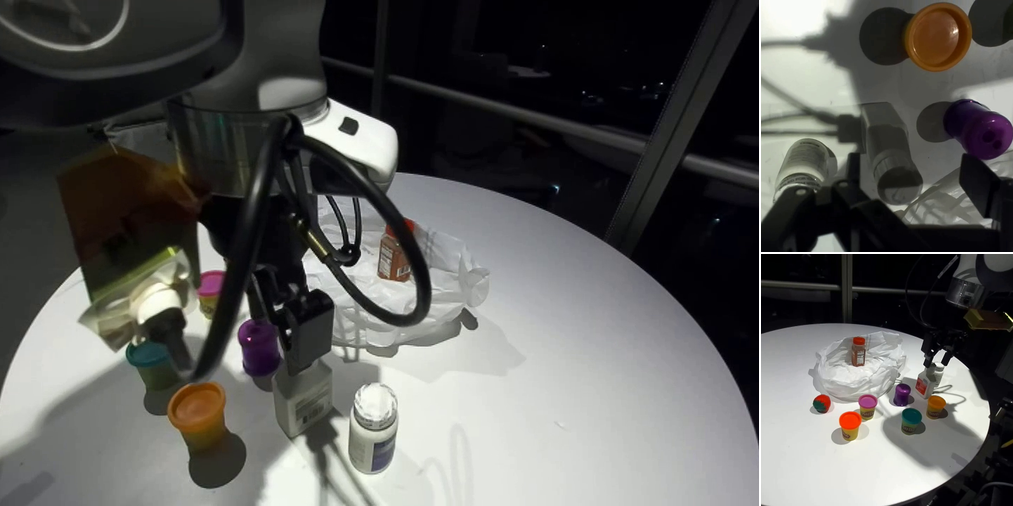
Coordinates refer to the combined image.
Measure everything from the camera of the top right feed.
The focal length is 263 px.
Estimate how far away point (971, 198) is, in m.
0.15
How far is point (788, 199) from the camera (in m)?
0.11
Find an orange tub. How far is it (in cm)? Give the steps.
Pixel: (938, 37)
Endpoints: (915, 14), (961, 59)
Size in the image = √((961 - 915)² + (59 - 14)²) = 64 px
Physical size ≈ 5.1 cm
Depth = focal length × physical size / size in the image = 263 × 5.1 / 64 = 21.0 cm
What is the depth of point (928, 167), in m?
0.31
